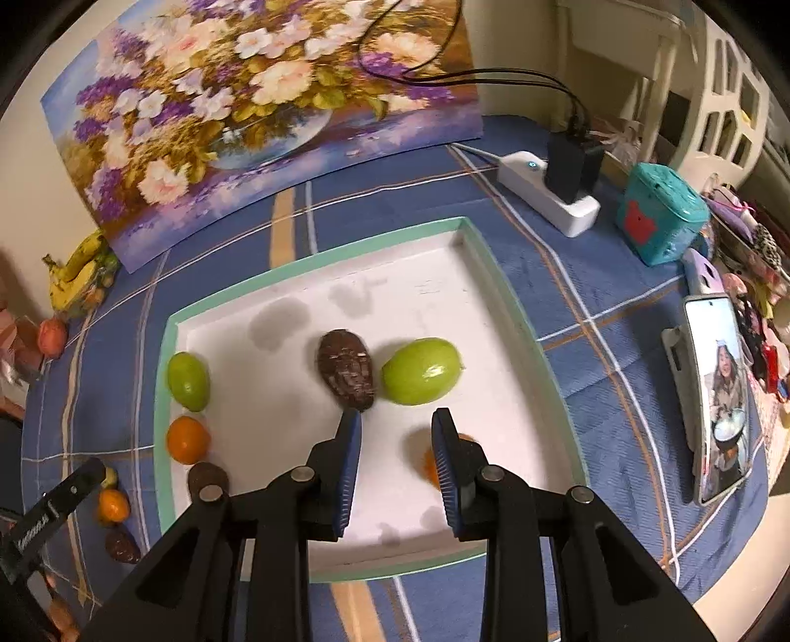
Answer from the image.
To reach the flower painting at 185,154, the larger green fruit at 423,371 would have to move horizontally in the image, toward the left.
For the dark wrinkled fruit at 344,362 to get to the flower painting at 185,154, it must be dragged across the image to the left.
the flower painting at 185,154 is the destination; in depth from the camera, the larger green fruit at 423,371 goes farther
Looking at the image, the larger green fruit at 423,371 is positioned relative to the flower painting at 185,154 in this vertical direction: down.
the on-screen vertical direction for getting the flower painting at 185,154 to the dark wrinkled fruit at 344,362 is down
